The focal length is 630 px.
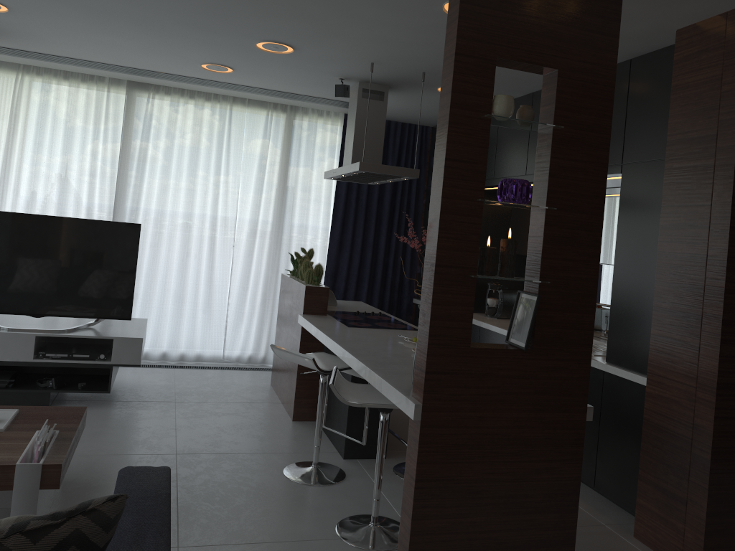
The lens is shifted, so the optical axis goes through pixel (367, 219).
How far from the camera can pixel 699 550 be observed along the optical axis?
2772 millimetres

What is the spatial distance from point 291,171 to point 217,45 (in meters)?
2.12

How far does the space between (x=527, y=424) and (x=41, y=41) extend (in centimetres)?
426

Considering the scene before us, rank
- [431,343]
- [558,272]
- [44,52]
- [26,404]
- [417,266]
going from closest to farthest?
[431,343]
[558,272]
[26,404]
[44,52]
[417,266]

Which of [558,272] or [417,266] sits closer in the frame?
[558,272]

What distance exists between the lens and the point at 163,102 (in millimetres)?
5918

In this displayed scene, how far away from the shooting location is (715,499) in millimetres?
2773

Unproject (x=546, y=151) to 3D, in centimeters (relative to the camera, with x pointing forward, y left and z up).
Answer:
(255, -72, 27)

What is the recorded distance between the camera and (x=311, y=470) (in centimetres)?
354

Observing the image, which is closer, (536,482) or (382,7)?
(536,482)

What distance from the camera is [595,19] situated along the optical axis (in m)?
2.58

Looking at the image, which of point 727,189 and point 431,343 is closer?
point 431,343

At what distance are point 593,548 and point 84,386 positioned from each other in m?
3.32

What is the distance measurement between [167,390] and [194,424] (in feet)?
2.82

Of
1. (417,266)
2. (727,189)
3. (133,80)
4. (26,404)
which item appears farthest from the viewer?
(417,266)

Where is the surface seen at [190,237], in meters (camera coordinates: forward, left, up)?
(5.97, 1.67, -0.18)

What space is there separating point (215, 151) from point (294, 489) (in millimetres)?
3592

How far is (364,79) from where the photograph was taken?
15.9 feet

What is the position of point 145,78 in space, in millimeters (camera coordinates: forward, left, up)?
(5590, 1959, 1238)

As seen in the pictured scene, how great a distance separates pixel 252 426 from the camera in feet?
14.1

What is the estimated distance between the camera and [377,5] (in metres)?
3.27

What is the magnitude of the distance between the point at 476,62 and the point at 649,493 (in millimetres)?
2253

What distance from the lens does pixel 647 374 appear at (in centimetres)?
317
